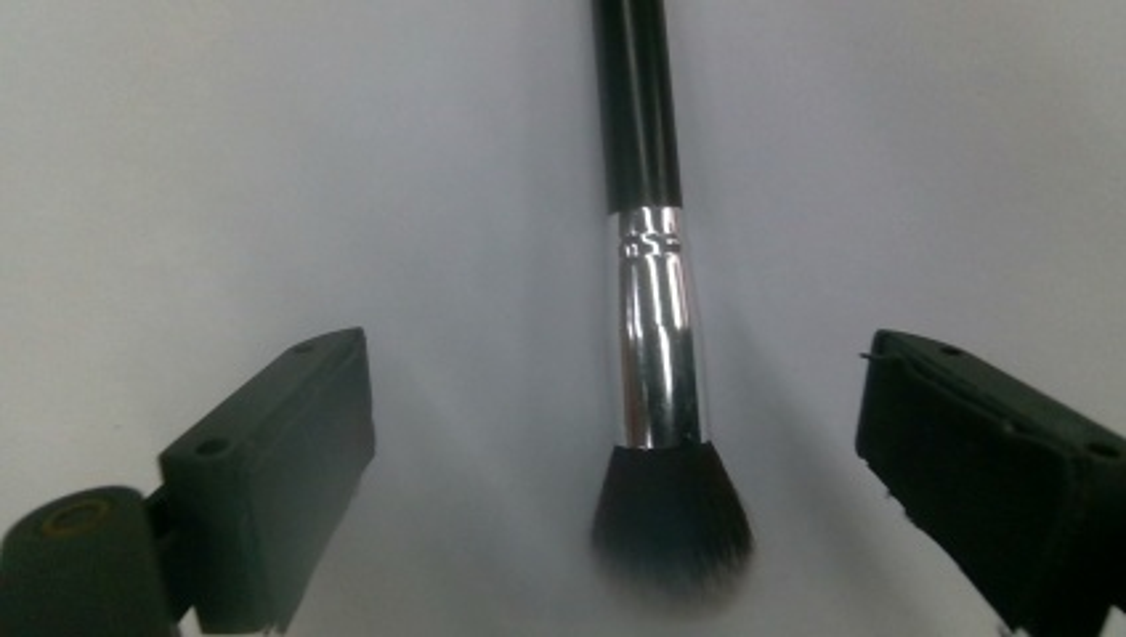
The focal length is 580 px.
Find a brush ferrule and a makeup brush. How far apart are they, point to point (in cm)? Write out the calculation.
Brush ferrule: at (659, 356), depth ≈ 12.0 cm
Makeup brush: at (673, 540), depth ≈ 11.2 cm
Difference in the image plane ≈ 3.5 cm
Depth difference = 12.0 − 11.2 = 0.8 cm
Distance = √(difference in the image plane² + depth difference²) = √(3.5² + 0.8²) = 3.6 cm
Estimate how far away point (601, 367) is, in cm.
13.8
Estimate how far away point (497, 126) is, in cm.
13.9
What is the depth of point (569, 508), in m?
0.14
